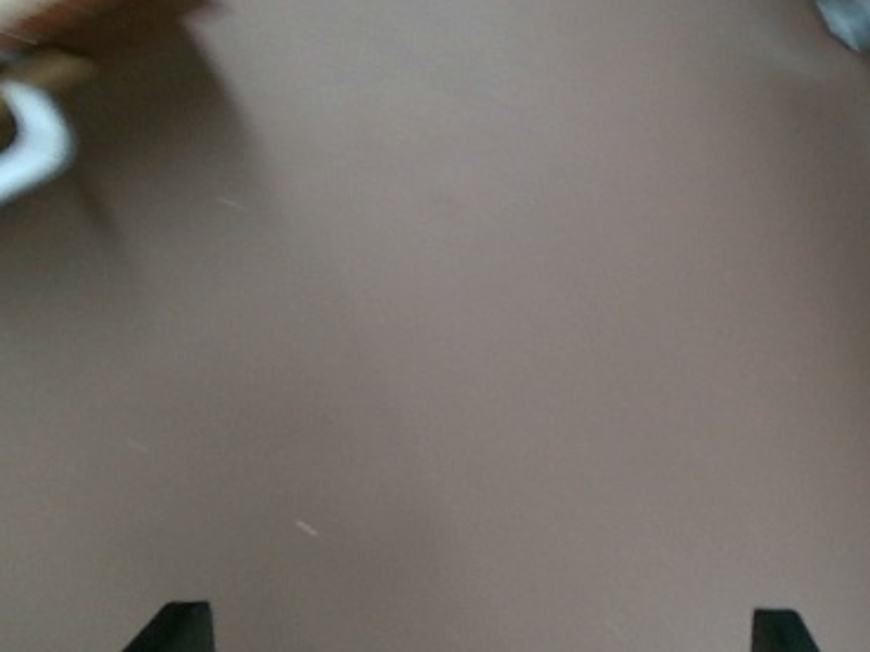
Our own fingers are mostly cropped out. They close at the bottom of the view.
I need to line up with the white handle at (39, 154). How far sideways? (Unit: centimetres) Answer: left by 18.7 cm
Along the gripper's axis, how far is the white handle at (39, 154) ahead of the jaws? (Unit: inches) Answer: 8.0 in
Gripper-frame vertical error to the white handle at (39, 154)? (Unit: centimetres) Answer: up by 9.3 cm
